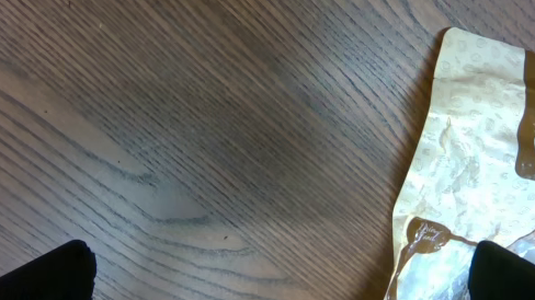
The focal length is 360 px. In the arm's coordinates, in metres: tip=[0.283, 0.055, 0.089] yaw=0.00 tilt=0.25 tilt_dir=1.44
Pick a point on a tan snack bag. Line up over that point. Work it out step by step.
Tan snack bag: at (514, 183)
Spot straight below the gripper: (269, 158)
Error right in the picture ~ 0.138 m
Error up in the picture ~ -0.014 m
Picture right, in the arm's axes = (cos(yaw), sin(yaw)) = (cos(0.00), sin(0.00)) = (1.000, 0.000)
Picture up, in the arm's axes = (-sin(yaw), cos(yaw)) = (0.000, 1.000)
Move = error right * picture right + error up * picture up = 0.138 * (1.000, 0.000) + (-0.014) * (0.000, 1.000) = (0.138, -0.014) m
Target = tip + move = (0.283, 0.055) + (0.138, -0.014) = (0.421, 0.041) m
Length of the move = sqrt(0.138**2 + (-0.014)**2) = 0.139 m
Already lined up (within 0.02 m)? 0.139 >= 0.02, so no
